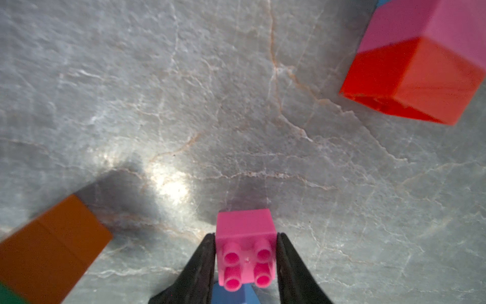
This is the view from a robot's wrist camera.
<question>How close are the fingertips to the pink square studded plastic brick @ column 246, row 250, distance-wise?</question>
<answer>0.5 cm</answer>
